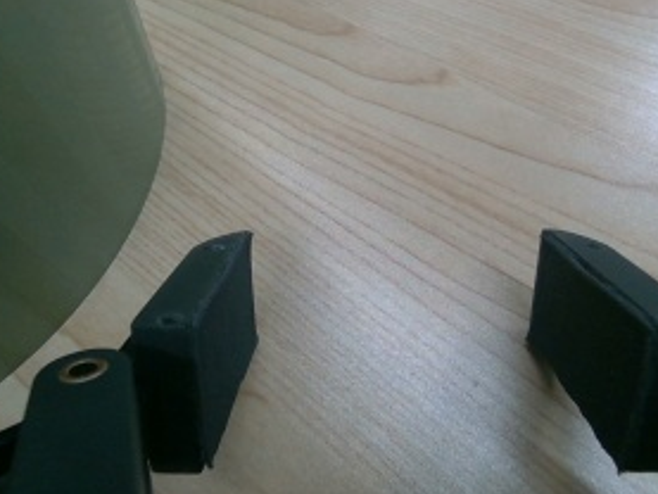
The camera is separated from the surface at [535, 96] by 0.14 meters.
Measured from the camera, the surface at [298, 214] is 0.13 meters away.
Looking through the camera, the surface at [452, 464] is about 0.10 meters away.
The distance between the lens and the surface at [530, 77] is 0.14 meters.
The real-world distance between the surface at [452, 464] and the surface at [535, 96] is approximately 0.10 meters.
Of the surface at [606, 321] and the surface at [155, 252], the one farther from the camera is the surface at [155, 252].
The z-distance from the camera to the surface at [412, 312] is 0.11 meters.
